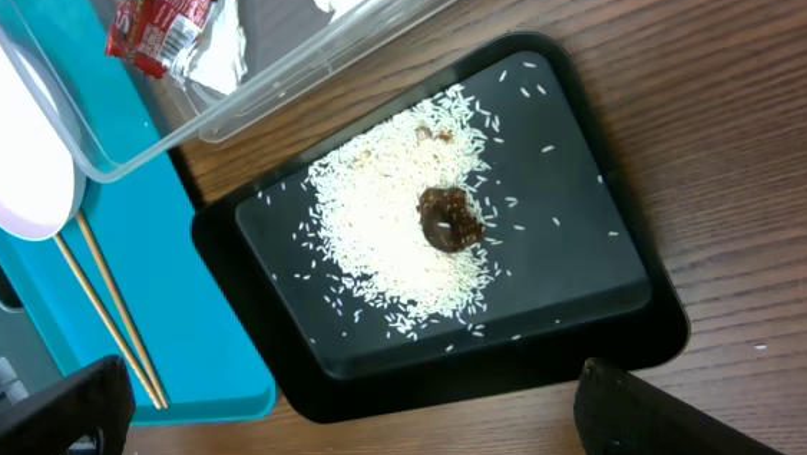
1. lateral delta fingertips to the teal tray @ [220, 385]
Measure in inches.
left 5.1 inches
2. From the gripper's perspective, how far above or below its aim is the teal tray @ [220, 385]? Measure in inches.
down 10.5 inches
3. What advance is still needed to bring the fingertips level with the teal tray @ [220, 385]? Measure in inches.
~10.5 inches
